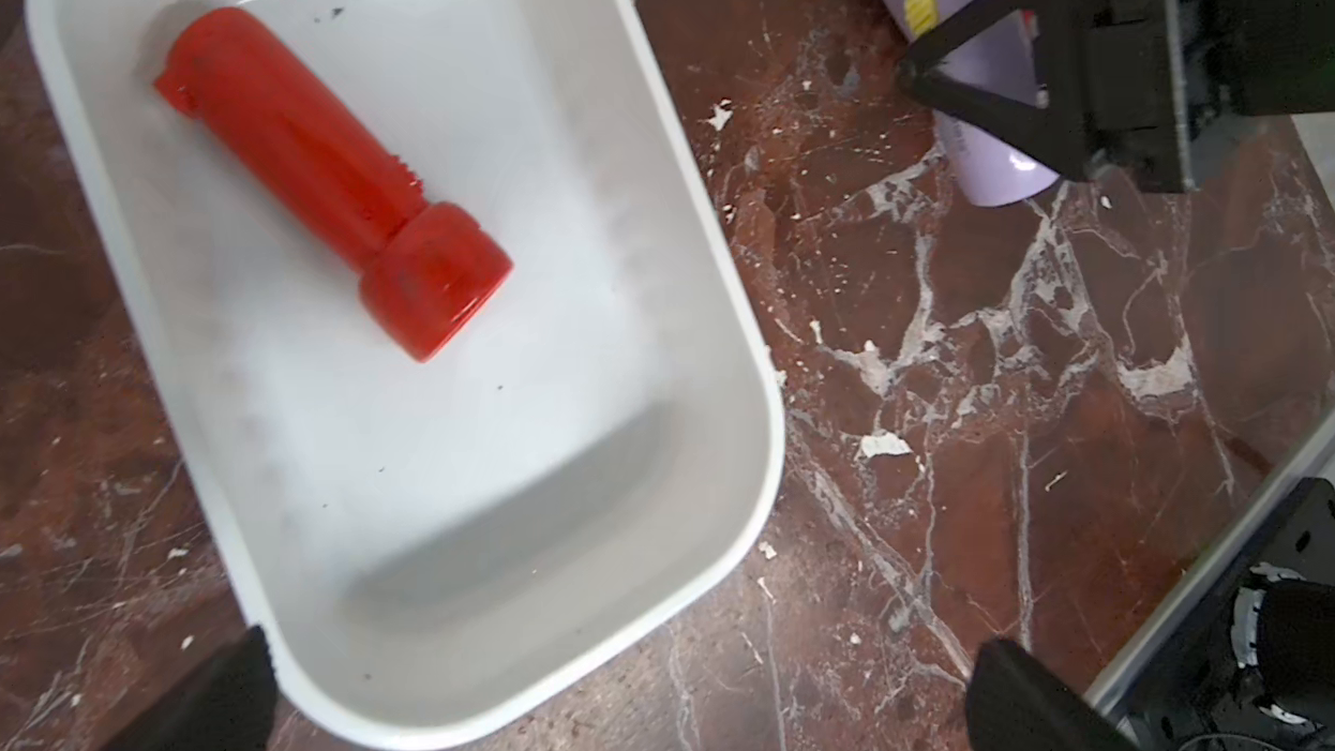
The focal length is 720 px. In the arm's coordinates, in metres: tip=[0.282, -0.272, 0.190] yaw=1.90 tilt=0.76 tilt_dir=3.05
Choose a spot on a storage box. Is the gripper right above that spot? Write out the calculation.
Storage box: pixel (708, 253)
Spot straight below the gripper: (439, 523)
Offset right in the image: about 0.076 m
Offset up in the image: about 0.085 m
Image right, in the arm's axes = (cos(yaw), sin(yaw)) = (cos(1.90), sin(1.90)) = (-0.323, 0.946)
Image up, in the arm's axes = (-sin(yaw), cos(yaw)) = (-0.946, -0.323)
Move = offset right * image right + offset up * image up = 0.076 * (-0.323, 0.946) + 0.085 * (-0.946, -0.323) = (-0.105, 0.044) m
Goal = tip + move = (0.282, -0.272) + (-0.105, 0.044) = (0.177, -0.228) m
Length of the move = sqrt((-0.105)^2 + 0.044^2) = 0.114 m
Lined up (within 0.02 m)? 0.114 >= 0.02, so no
